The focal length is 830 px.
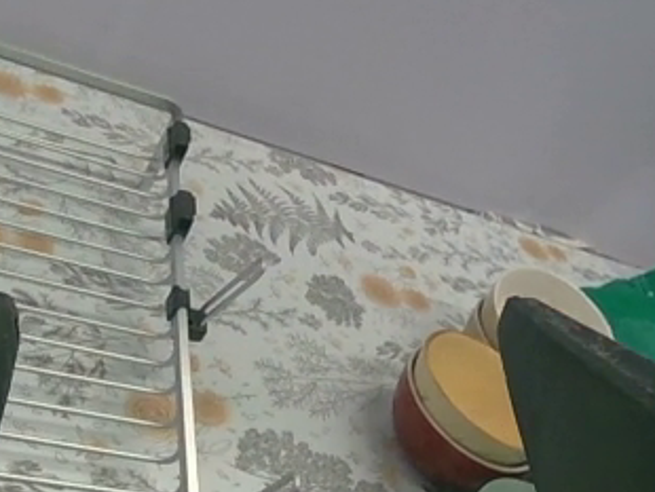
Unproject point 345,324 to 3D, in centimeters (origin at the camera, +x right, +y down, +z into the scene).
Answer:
(1.4, 6.6, 70.9)

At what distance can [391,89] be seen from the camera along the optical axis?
88.4cm

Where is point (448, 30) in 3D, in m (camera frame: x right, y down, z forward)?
(0.123, -0.220, 0.847)

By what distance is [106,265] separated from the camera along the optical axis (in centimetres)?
61.7

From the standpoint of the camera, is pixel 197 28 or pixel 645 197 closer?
pixel 197 28

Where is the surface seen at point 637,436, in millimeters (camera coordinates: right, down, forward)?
(36, 22, 101)

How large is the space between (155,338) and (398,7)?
1.409 ft

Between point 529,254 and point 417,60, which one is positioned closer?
point 417,60

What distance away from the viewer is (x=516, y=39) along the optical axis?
2.843ft

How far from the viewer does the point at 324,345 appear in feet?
2.208

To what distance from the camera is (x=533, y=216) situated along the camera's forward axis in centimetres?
104.6

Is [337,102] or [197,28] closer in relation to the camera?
[197,28]

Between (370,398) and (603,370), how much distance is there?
555 millimetres

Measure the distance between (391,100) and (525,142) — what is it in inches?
6.95

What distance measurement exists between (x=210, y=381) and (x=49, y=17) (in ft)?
1.317

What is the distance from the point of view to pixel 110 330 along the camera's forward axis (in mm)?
572

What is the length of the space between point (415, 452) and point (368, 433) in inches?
1.73

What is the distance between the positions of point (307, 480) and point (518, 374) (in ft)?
1.455

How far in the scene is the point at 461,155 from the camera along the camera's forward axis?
961mm

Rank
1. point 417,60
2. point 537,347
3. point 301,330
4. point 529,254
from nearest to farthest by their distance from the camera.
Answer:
point 537,347, point 301,330, point 417,60, point 529,254

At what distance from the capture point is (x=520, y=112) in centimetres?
93.4

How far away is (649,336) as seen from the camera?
2.707ft

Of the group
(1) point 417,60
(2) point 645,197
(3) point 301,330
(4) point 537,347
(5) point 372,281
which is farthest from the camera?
(2) point 645,197
